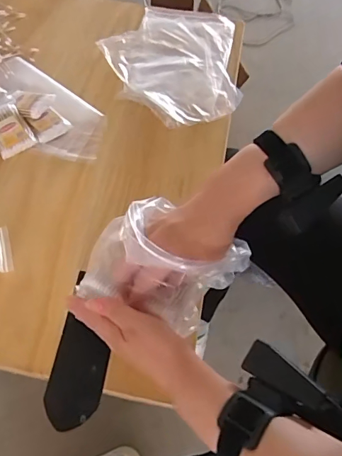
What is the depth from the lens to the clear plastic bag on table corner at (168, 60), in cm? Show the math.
Edge pixels: (97, 43), (233, 43)
Physical size across the view ≈ 25.2 cm
Size in the image = 233 - 97 = 136 px
Focal length ≈ 430 px
Distance = focal length × physical size / size in the image = 430 × 25.2 / 136 = 79.7 cm
